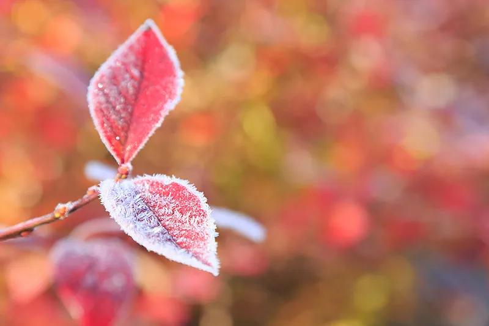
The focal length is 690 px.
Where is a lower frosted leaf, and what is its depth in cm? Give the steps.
Pixel: (164, 218)
Opposite edges: (104, 180), (217, 260)
Apparent size = sqrt((217 - 104)^2 + (260 - 180)^2) = 138 px
True size ≈ 2.9 cm
Distance from the camera = focal length * true size / apparent size = 690 * 2.9 / 138 = 14.5 cm
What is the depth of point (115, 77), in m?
0.165
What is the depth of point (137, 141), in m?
0.159
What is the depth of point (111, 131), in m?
0.160
